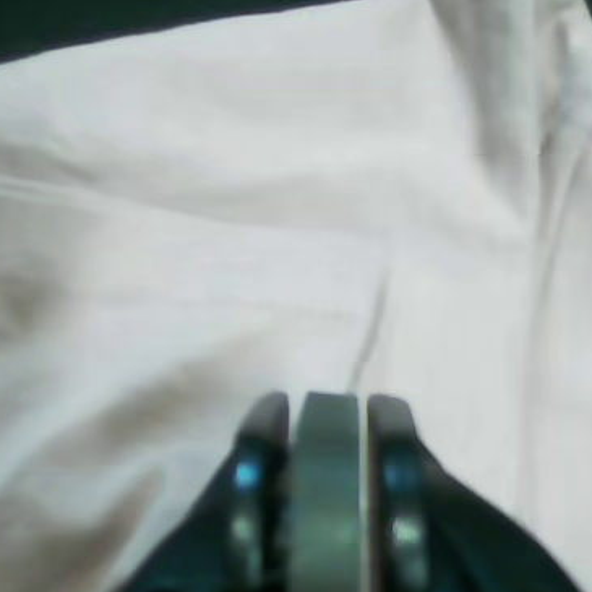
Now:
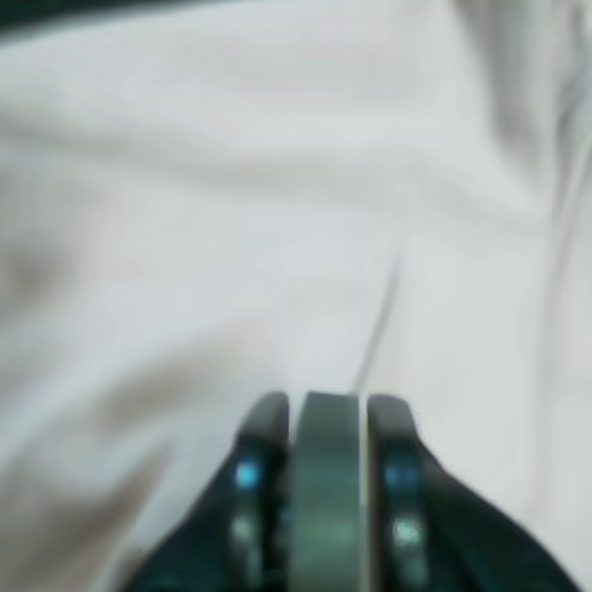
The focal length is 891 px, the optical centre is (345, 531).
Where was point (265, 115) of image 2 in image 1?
[247, 142]
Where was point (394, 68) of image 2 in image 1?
[377, 93]
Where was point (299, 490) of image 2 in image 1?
on the gripper
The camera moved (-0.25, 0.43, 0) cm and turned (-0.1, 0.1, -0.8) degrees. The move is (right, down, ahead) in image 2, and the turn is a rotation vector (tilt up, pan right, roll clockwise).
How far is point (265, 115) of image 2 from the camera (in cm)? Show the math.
Same point in image 1: (247, 142)
Lens distortion: small
With the camera's turn undone = (247, 142) rotated by (0.1, -0.1, 0.8) degrees = (251, 139)
Shift in y = 139 - 115 = 24 px
Pixels from centre = 139 - 531 = -392 px
Depth = (focal length · move down - pixels from centre · move ahead) / shift = (891 · 0.43 - (-392) · 0) / 24 = (383.13 - 0) / 24 = 383.13 / 24 = 16.0 cm
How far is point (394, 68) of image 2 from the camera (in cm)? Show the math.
Same point in image 1: (377, 93)
Lens distortion: small
With the camera's turn undone = (377, 93) rotated by (0.1, -0.1, 0.8) degrees = (382, 92)
Shift in y = 92 - 68 = 24 px
Pixels from centre = 92 - 531 = -439 px
Depth = (focal length · move down - pixels from centre · move ahead) / shift = (891 · 0.43 - (-439) · 0) / 24 = (383.13 - 0) / 24 = 383.13 / 24 = 16.0 cm
